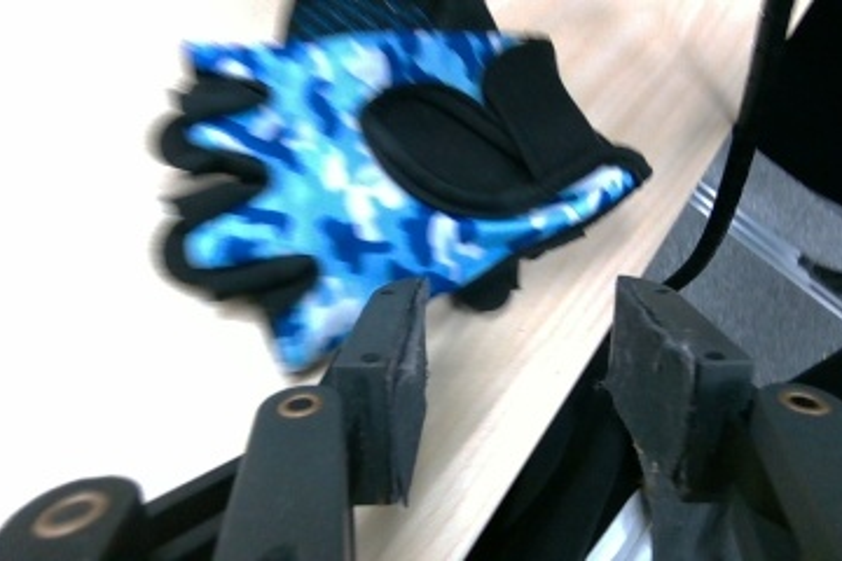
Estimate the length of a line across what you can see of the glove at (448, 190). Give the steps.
Physical size ≈ 12.9 cm
Edge pixels: (179, 213), (648, 174)
Apparent size = √((648 − 179)² + (213 − 174)²) = 471 px
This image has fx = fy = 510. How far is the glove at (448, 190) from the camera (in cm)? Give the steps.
Depth = focal length × physical size / apparent size = 510 × 12.9 / 471 = 14.0 cm
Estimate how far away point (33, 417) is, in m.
0.103
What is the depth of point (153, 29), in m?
0.154
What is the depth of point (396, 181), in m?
0.135
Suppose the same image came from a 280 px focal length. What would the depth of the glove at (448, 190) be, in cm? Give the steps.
Depth = focal length × physical size / apparent size = 280 × 12.9 / 471 = 7.7 cm
